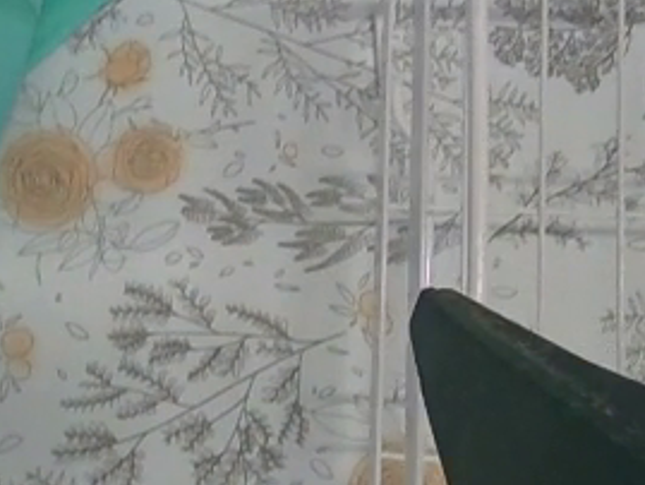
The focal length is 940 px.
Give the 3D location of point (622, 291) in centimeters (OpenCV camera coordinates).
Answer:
(11.1, 1.8, 38.4)

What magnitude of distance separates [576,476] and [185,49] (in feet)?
0.983

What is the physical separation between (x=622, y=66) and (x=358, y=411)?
170 mm

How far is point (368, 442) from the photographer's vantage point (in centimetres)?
37.0

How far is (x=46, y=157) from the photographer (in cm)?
36.3

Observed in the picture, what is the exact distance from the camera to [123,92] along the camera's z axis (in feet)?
1.211

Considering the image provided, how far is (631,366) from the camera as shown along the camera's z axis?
1.260 ft

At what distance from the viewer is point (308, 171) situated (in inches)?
14.77

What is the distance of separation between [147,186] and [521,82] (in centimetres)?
15.3

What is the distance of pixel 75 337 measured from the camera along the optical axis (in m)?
0.360

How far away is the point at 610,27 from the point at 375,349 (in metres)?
0.158

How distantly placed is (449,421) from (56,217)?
0.835 feet

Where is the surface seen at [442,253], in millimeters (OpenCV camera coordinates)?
(45, 4, 379)

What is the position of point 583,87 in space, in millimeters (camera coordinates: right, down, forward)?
(101, -61, 391)

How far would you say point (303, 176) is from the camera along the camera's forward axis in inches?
14.75

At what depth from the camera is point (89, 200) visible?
36.4cm

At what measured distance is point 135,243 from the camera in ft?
1.198

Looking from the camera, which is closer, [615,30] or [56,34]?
[56,34]

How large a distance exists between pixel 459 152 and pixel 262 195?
0.258 feet
